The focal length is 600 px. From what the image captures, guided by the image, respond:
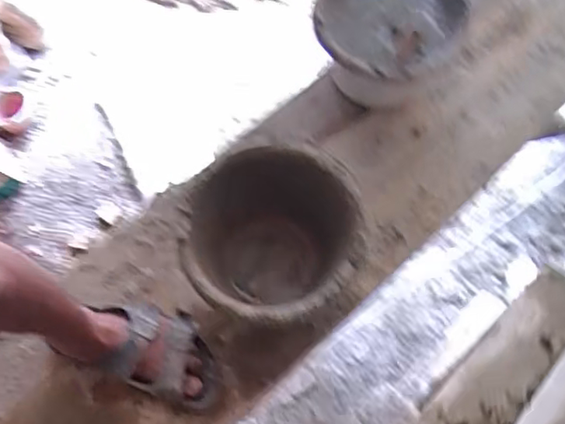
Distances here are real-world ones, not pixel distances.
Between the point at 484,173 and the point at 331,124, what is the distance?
28.0 cm

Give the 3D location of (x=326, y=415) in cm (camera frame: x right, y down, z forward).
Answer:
(20.4, 93.5, 272.3)

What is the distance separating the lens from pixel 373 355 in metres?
2.84

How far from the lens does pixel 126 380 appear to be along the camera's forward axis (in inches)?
32.19

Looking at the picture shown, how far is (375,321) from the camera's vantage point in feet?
9.48

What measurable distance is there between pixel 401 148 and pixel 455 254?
1.98 metres

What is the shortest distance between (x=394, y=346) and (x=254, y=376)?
6.931 feet

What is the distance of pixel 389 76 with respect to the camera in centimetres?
93.9

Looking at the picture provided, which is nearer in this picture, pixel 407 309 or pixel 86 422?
pixel 86 422

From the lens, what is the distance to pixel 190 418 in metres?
0.84

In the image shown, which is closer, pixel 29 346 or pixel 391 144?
pixel 29 346

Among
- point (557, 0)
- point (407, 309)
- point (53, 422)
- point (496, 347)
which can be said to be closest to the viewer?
point (496, 347)

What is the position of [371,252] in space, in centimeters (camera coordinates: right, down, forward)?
(13.7, 6.3, 91.9)

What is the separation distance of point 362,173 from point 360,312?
1.97 meters

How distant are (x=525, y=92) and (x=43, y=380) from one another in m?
0.93

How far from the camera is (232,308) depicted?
754 mm

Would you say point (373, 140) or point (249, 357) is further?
point (373, 140)

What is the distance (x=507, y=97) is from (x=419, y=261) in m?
1.90

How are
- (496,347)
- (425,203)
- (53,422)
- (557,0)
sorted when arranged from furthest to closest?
(557,0) → (425,203) → (53,422) → (496,347)

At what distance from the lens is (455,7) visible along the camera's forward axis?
1054 mm

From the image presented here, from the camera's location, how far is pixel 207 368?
2.855 ft

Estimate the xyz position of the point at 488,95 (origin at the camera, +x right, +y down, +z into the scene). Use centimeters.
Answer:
(37.2, -21.0, 109.4)

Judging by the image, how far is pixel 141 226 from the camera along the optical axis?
0.97 m
